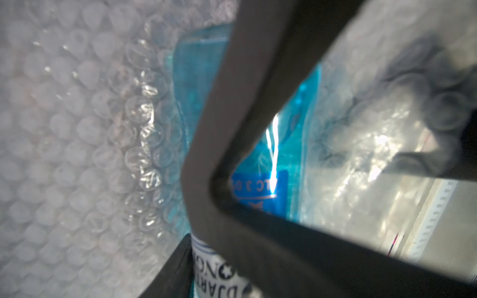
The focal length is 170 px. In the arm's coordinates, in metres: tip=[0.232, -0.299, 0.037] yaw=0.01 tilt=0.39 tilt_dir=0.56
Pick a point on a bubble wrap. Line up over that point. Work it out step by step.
Bubble wrap: pixel (64, 155)
Going straight down, the gripper lands at: (228, 216)
Gap right in the image ≈ -0.079 m
Gap up in the image ≈ 0.050 m
Image right, in the arm's axes = (cos(yaw), sin(yaw)) = (cos(0.01), sin(0.01)) = (1.000, 0.010)
Image up, in the arm's axes = (-sin(yaw), cos(yaw)) = (-0.010, 1.000)
Move = gap right · image right + gap up · image up = -0.079 · (1.000, 0.010) + 0.050 · (-0.010, 1.000) = (-0.080, 0.049) m
New position = tip + move = (0.232, -0.299) + (-0.080, 0.049) = (0.152, -0.250) m
Distance to move = √((-0.080)² + 0.049²) = 0.094 m
Already lined up (within 0.02 m)? 0.094 ≥ 0.02, so no
